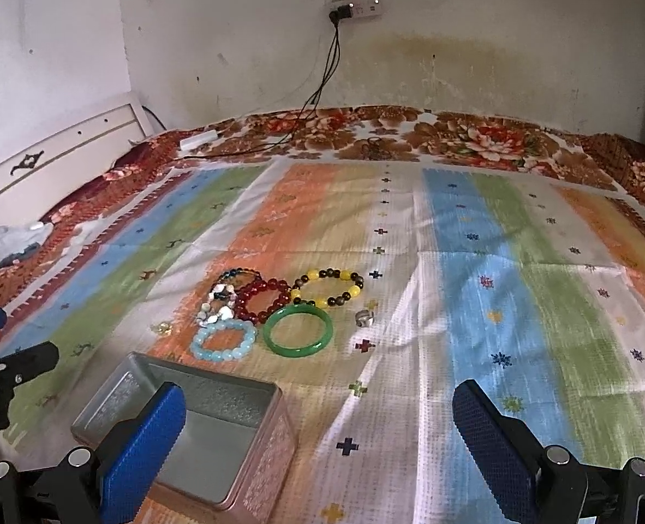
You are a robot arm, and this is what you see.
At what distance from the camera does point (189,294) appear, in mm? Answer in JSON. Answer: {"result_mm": 412}
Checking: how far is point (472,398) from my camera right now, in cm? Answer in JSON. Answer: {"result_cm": 9.3}
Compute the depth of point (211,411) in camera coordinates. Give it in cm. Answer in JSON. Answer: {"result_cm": 24.2}
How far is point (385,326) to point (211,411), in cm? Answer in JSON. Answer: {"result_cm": 19.0}
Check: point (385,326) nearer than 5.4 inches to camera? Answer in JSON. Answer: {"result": false}
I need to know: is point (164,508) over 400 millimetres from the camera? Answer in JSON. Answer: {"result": false}
